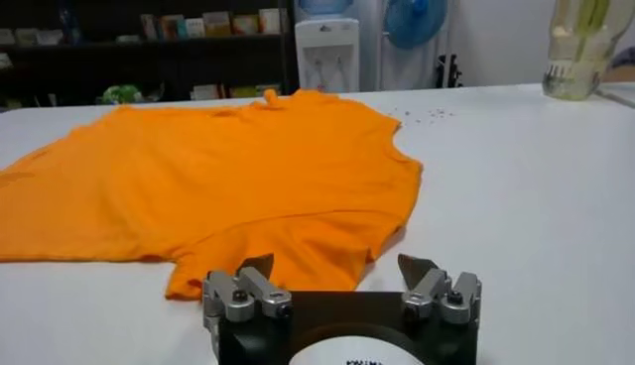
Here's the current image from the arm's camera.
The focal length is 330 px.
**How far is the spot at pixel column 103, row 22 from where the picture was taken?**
1.892 m from the camera.

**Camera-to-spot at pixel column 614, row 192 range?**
It's about 0.305 m away.

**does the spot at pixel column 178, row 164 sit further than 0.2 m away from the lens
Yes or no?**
yes

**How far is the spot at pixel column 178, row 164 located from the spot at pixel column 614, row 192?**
The distance is about 0.477 m.

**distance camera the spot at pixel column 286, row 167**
Maybe 0.391 m.

